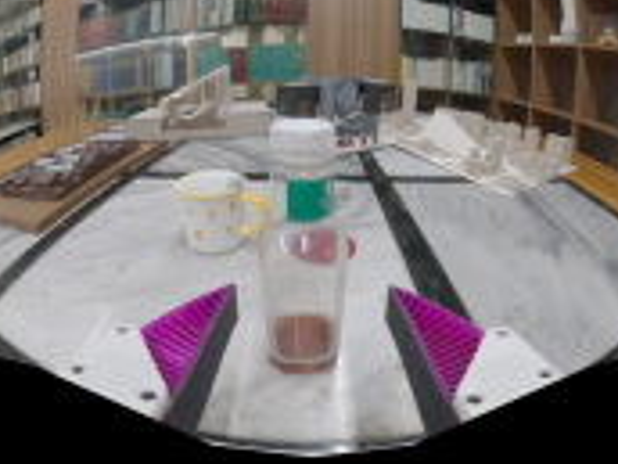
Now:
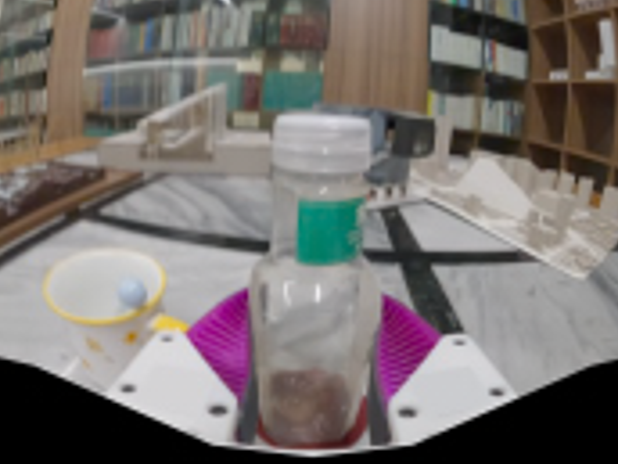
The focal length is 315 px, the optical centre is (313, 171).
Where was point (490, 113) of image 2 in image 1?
[460, 74]
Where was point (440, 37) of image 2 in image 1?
[410, 7]
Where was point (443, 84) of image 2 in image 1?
[416, 48]
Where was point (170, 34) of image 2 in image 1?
[159, 17]
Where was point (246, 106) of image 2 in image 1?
[234, 78]
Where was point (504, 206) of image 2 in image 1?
[454, 148]
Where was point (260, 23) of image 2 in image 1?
[243, 2]
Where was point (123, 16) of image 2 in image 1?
[112, 4]
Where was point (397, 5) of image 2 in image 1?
out of view
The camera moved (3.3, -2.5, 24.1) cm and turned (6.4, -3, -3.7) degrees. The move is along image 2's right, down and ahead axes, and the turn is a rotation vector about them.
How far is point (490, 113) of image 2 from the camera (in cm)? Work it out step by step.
Same point in image 1: (460, 74)
Lens distortion: too large to triangulate
Depth by eye ≈ 217.4 cm
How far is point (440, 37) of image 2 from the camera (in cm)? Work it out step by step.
Same point in image 1: (410, 7)
Lens distortion: too large to triangulate
Depth by eye ≈ 206.3 cm
